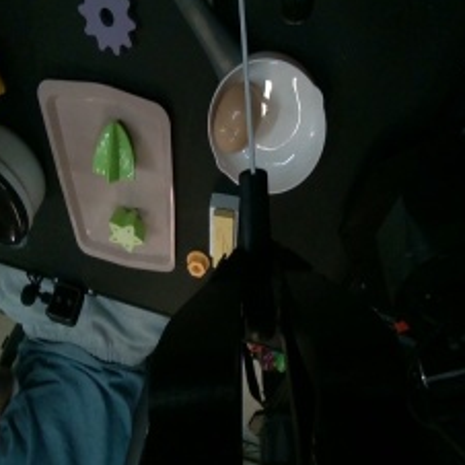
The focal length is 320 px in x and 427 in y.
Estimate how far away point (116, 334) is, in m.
0.81
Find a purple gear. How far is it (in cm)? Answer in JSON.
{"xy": [99, 1], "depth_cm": 28.7}
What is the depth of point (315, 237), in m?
0.42
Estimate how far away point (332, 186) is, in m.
0.38
